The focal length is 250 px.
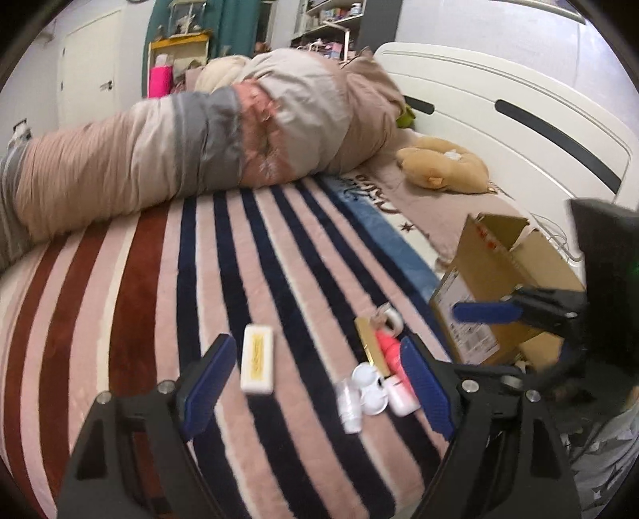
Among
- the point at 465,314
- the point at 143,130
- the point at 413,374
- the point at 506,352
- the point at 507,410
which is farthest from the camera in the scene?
the point at 143,130

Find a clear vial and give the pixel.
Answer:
(348, 403)

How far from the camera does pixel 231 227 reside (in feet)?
1.458

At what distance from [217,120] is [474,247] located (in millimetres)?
513

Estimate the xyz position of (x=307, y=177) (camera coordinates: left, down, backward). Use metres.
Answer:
(0.033, -0.263, -0.655)

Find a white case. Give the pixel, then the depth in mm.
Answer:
(401, 394), 240 mm

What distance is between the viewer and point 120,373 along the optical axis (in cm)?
20.3

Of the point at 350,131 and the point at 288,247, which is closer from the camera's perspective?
the point at 288,247

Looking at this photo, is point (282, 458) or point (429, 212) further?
point (429, 212)

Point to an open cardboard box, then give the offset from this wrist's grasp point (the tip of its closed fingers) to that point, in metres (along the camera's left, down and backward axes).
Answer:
(495, 279), offset (-0.196, -0.024, -0.089)

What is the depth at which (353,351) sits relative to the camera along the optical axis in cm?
29.4

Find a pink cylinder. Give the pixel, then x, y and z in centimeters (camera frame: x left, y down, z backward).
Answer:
[389, 346], at (-8.5, 9.2, -27.7)

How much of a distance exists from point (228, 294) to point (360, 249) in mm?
246

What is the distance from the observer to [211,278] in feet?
1.132

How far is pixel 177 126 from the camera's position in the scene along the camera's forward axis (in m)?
0.365

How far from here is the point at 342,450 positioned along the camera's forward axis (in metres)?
0.201

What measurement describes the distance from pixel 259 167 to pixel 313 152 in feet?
0.430

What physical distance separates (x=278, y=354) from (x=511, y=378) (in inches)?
9.53

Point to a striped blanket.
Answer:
[139,303]

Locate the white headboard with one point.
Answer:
(519, 104)

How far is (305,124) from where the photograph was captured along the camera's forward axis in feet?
1.503

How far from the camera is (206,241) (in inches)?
15.88

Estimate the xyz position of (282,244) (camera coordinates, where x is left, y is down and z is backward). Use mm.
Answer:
(63, -45, -427)
